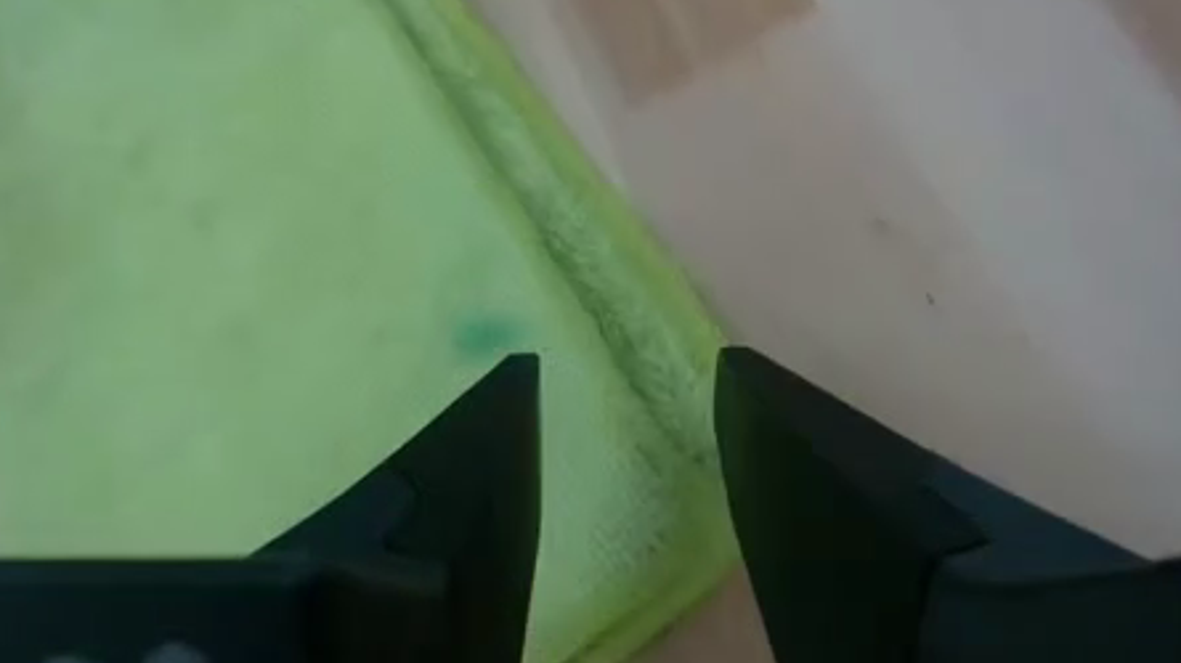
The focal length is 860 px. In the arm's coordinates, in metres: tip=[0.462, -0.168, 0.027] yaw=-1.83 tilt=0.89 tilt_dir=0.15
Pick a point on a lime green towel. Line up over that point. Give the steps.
Lime green towel: at (279, 213)
Where the gripper would land: (686, 429)
Gap right in the picture ≈ -0.088 m
Gap up in the picture ≈ 0.057 m
Picture right, in the arm's axes = (cos(yaw), sin(yaw)) = (cos(-1.83), sin(-1.83)) = (-0.256, -0.967)
Picture up, in the arm's axes = (-sin(yaw), cos(yaw)) = (0.967, -0.256)
Move = gap right × picture right + gap up × picture up = -0.088 × (-0.256, -0.967) + 0.057 × (0.967, -0.256) = (0.078, 0.071) m
Target = tip + move = (0.462, -0.168) + (0.078, 0.071) = (0.540, -0.097) m
Length of the move = √(0.078² + 0.071²) = 0.105 m
Lined up to begin with (within 0.02 m)? 0.105 ≥ 0.02, so no
